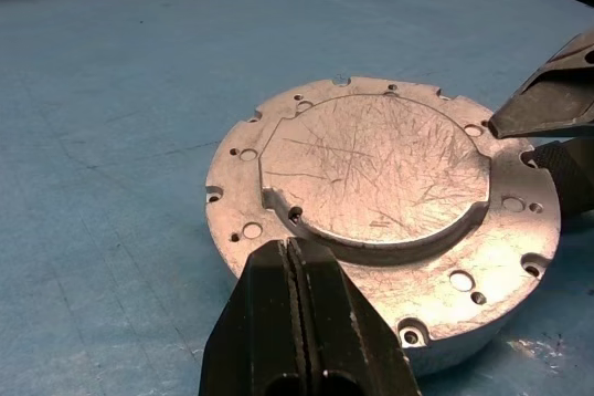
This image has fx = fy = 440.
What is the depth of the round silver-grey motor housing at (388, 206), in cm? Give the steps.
Real size: about 9.7 cm
Endpoints: (237, 124), (535, 286)
Size in pixels = sqrt((535 - 237)^2 + (286 - 124)^2) = 339 px
Distance from the camera = focal length * real size / size in pixels = 440 * 9.7 / 339 = 12.6 cm
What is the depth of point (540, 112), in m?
0.138
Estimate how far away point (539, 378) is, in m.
0.121
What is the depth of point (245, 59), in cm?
29.1
